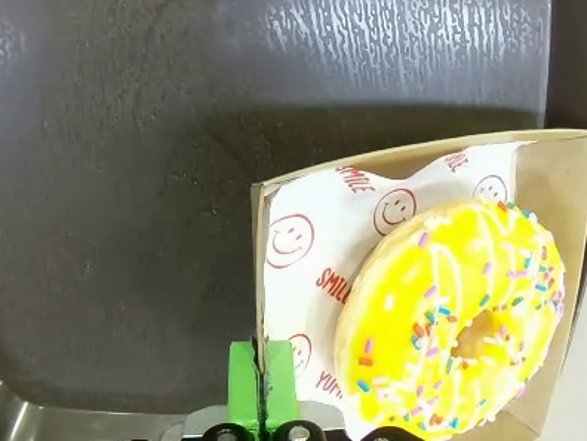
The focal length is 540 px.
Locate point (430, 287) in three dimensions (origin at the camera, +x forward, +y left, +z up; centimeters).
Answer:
(16.3, -4.3, -2.1)

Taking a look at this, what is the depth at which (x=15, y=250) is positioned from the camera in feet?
0.69

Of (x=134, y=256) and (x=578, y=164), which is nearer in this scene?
(x=578, y=164)

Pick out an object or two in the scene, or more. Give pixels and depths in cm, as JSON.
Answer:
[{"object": "yellow donut", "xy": [452, 312], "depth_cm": 16.9}]

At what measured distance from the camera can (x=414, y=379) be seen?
0.560 ft

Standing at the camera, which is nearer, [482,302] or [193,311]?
[482,302]

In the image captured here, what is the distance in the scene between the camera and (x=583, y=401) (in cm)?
26.7

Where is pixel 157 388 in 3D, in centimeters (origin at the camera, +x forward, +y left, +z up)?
(24.0, 6.4, -8.0)

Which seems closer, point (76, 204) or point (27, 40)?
point (27, 40)

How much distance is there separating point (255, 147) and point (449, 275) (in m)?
0.08

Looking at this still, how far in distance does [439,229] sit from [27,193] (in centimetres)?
15.9

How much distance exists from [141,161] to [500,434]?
0.637 ft

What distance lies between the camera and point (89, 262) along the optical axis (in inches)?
8.38

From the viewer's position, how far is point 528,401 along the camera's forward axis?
219mm

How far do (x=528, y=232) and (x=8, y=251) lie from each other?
21.0cm

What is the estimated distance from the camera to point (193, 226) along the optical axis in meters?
0.21

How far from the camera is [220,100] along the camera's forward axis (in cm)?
18.9

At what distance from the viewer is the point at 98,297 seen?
0.22 meters
